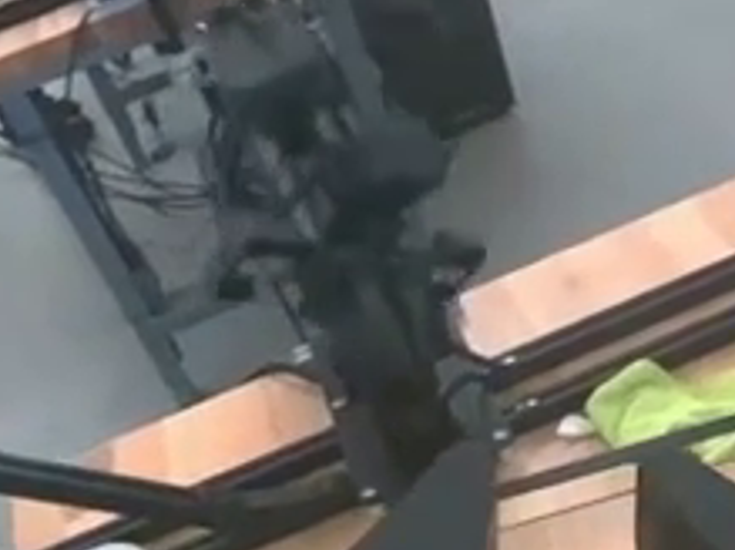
Q1. depth from camera for the spot at column 555, row 149
(Unit: m) Tell me briefly.
A1. The camera is 2.85 m from the spot at column 555, row 149.

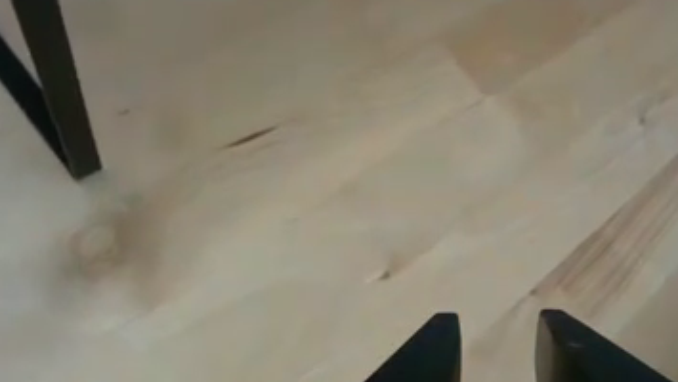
Q2. depth from camera for the spot at column 296, row 33
(Unit: m) Tell me briefly.
A2. The camera is 0.33 m from the spot at column 296, row 33.

